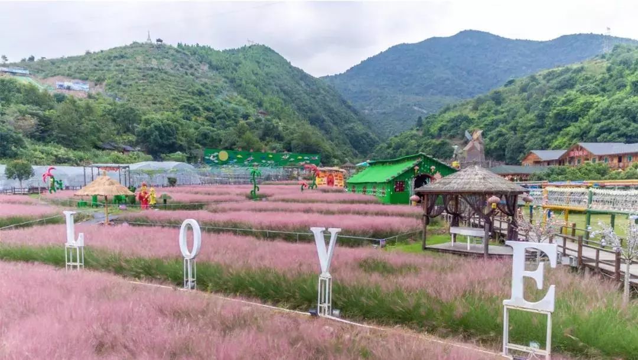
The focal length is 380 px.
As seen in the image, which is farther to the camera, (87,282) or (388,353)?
(87,282)

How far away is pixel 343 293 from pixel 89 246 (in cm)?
661

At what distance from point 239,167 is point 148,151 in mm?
25693

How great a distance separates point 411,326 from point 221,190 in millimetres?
23463

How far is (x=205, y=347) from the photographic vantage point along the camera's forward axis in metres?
3.37

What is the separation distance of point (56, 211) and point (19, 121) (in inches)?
1676

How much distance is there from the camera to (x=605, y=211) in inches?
507

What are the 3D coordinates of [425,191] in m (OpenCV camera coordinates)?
(2.93, 0.31, 10.60)

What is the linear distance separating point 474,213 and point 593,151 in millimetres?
41059

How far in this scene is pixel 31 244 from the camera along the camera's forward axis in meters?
9.54

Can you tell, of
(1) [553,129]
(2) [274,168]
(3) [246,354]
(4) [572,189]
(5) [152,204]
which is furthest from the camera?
(1) [553,129]

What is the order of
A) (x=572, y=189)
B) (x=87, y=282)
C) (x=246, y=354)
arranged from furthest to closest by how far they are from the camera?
(x=572, y=189), (x=87, y=282), (x=246, y=354)

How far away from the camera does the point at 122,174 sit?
111 ft

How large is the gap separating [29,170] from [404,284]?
103ft

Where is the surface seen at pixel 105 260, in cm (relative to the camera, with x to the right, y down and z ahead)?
(-468, 176, 840)

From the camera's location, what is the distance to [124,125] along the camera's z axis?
234 ft

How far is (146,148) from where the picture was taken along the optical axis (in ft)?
216

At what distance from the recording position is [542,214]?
1023 cm

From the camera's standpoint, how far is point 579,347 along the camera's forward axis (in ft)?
15.1

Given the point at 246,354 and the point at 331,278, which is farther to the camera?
the point at 331,278

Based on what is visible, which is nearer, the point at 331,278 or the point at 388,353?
the point at 388,353

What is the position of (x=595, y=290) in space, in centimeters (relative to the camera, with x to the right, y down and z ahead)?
(426, 170, 591)

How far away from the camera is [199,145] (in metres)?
72.7
